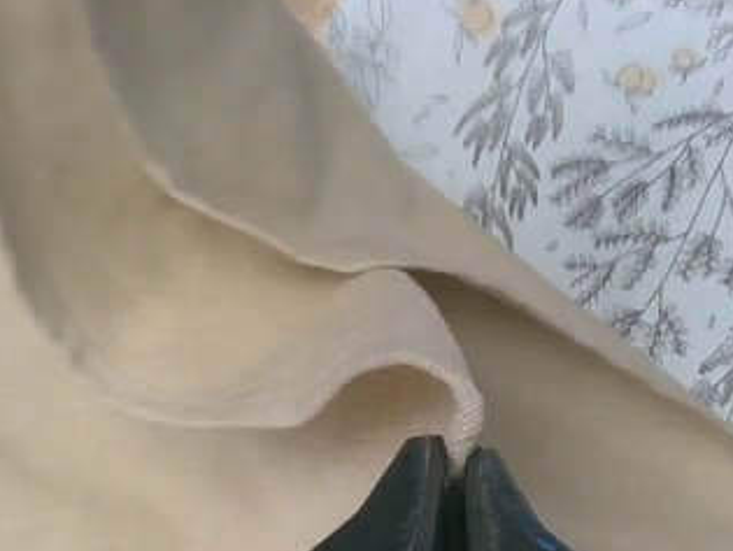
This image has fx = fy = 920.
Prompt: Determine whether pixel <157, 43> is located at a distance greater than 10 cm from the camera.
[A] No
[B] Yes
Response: B

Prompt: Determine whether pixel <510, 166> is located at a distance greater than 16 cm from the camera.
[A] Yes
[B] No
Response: A

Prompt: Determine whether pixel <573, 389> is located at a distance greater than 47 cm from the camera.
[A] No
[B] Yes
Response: A

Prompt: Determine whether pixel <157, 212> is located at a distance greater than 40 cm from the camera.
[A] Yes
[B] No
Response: B

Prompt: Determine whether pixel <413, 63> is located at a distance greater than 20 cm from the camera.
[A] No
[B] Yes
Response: B

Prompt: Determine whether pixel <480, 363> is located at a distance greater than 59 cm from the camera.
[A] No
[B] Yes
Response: A

